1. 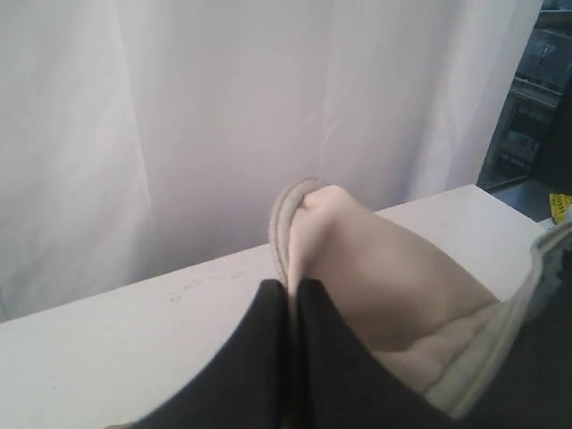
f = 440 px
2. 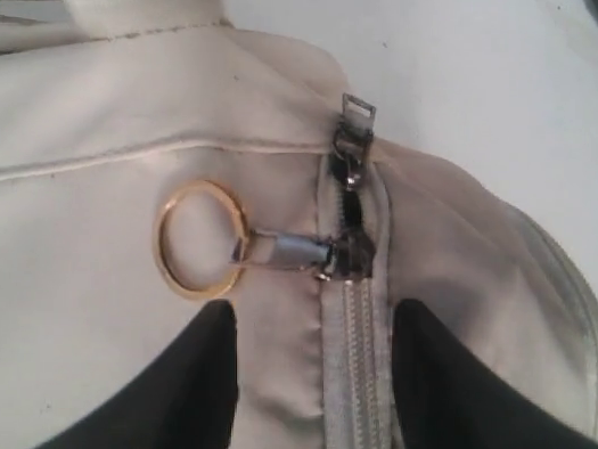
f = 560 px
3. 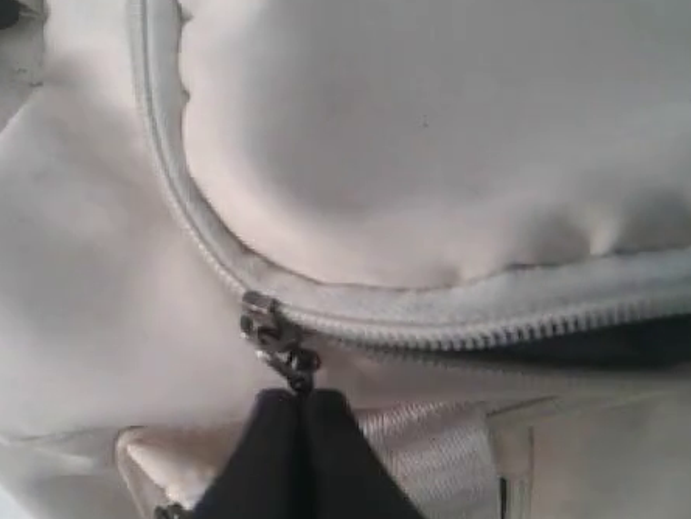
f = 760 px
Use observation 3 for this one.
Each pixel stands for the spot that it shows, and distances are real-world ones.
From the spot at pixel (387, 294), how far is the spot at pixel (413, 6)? 55 millimeters
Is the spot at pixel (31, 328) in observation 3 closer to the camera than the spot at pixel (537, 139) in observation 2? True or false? True
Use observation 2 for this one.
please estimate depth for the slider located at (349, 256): 136 millimeters
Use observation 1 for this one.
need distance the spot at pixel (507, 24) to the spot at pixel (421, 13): 150 millimeters
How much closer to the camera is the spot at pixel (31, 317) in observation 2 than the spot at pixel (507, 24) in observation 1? 486 millimeters
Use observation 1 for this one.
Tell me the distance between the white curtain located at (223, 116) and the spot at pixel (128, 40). 133 millimeters
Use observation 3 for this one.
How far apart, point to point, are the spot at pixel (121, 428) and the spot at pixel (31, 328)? 25 millimeters
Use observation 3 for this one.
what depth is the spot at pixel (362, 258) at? 123 millimeters
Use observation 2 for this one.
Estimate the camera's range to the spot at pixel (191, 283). 149 millimeters
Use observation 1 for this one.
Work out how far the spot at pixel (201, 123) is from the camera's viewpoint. 512 millimeters
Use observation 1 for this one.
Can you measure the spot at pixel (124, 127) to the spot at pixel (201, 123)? 84 millimeters
